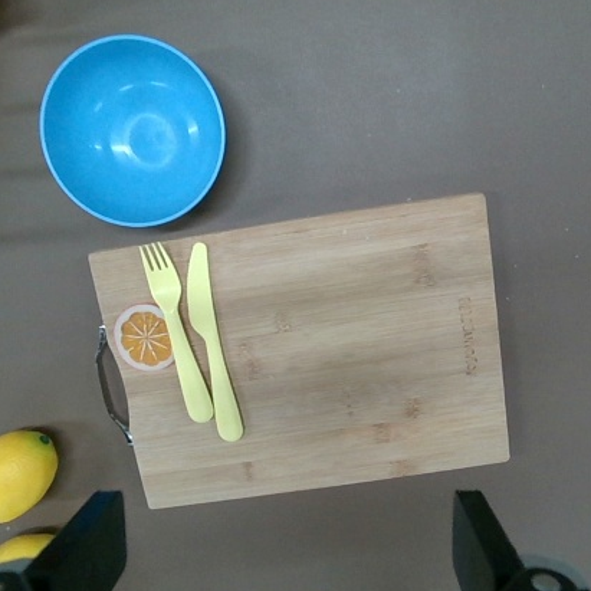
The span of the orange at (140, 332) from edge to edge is 5 centimetres.
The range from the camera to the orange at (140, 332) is 47 centimetres.
